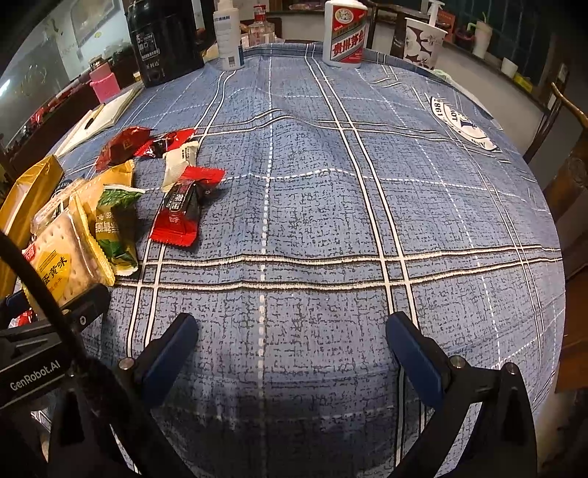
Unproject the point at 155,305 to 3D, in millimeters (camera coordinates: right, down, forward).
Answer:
(-81, 33, 114)

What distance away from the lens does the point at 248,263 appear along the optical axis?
126 millimetres

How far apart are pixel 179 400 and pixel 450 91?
0.572 metres

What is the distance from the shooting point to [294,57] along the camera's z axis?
0.332m

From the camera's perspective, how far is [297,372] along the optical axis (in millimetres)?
98

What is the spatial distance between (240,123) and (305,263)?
16.4 cm

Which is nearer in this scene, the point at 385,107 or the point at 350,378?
the point at 350,378

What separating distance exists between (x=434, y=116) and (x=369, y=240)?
0.254 metres

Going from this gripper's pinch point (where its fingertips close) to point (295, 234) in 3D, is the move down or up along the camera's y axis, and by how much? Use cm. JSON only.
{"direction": "up", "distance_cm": 4.5}

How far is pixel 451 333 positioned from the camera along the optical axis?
0.102 m

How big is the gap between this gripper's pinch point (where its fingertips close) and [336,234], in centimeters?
5.2

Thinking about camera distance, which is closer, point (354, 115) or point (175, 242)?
point (175, 242)

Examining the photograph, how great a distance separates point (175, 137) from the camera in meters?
0.173

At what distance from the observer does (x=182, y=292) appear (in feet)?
0.387

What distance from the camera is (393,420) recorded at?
8.2 centimetres

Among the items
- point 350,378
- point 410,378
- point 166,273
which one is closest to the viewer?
point 410,378

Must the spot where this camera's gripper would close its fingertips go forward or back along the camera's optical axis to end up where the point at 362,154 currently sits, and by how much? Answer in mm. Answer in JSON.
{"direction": "forward", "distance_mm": 45}

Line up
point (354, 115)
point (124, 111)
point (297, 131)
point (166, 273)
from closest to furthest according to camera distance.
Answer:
1. point (166, 273)
2. point (297, 131)
3. point (354, 115)
4. point (124, 111)

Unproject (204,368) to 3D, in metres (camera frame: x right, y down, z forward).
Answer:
(-0.044, 0.061, 0.098)

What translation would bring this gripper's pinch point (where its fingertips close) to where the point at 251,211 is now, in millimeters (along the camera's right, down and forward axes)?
(-27, -60, 15)

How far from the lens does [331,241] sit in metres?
0.133

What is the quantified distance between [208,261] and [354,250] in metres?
0.086

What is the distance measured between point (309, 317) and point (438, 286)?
0.082m

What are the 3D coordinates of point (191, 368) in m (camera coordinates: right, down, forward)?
(-0.052, 0.062, 0.097)

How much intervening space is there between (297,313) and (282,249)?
38mm

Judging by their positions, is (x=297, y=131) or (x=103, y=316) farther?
(x=297, y=131)

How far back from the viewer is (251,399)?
0.299 feet
